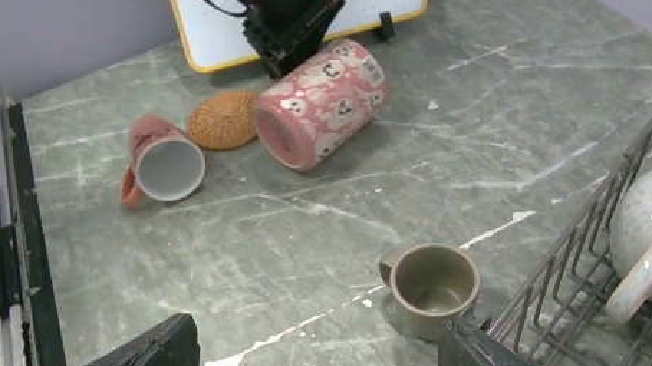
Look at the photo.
Of the pink cup at (331, 96) and the round cork coaster, the one farther from the camera is the round cork coaster.
The true width of the pink cup at (331, 96) is 82 mm.
The real-world length of the pink cup at (331, 96) comes to approximately 139 mm.
Going straight from the round cork coaster at (221, 125) to the pink cup at (331, 96) covers 157 mm.
